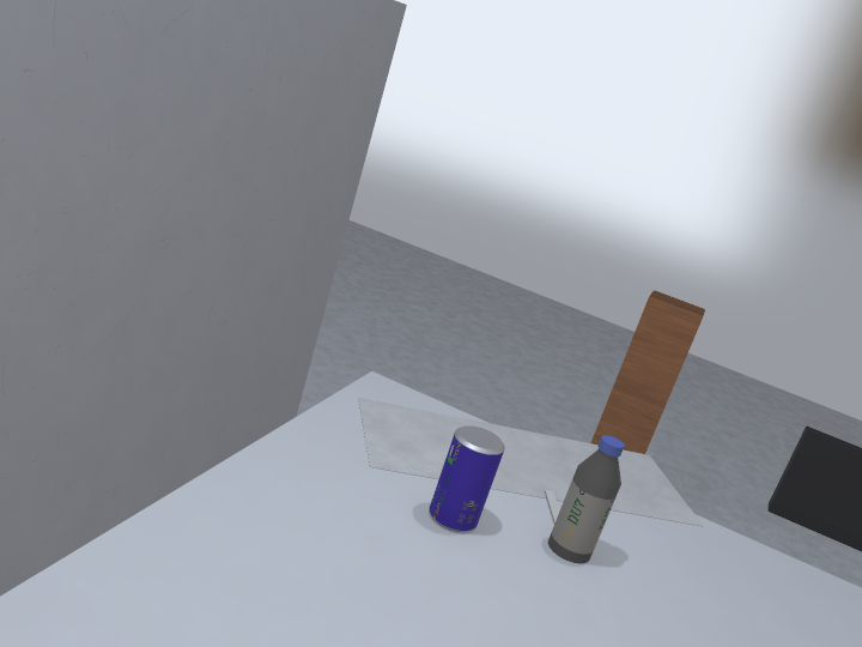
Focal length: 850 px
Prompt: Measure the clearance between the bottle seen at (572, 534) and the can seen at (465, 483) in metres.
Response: 0.10

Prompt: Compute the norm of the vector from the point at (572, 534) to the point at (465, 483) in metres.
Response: 0.16

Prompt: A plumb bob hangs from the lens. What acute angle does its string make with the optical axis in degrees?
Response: 72

